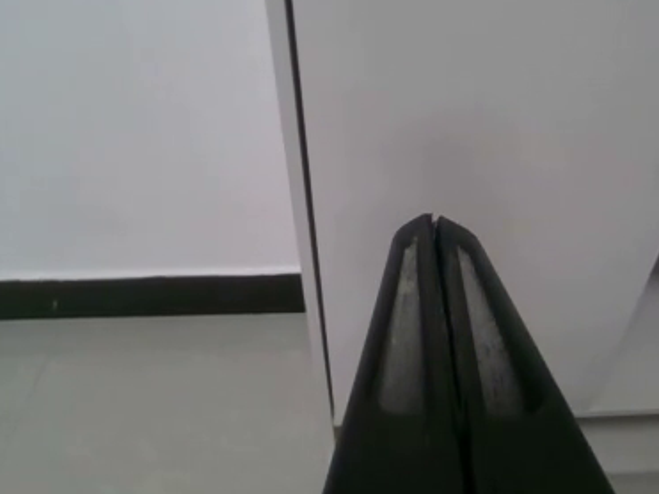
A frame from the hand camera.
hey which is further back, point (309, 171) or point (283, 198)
point (283, 198)
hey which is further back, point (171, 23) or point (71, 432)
point (71, 432)
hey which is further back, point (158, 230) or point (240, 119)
point (158, 230)
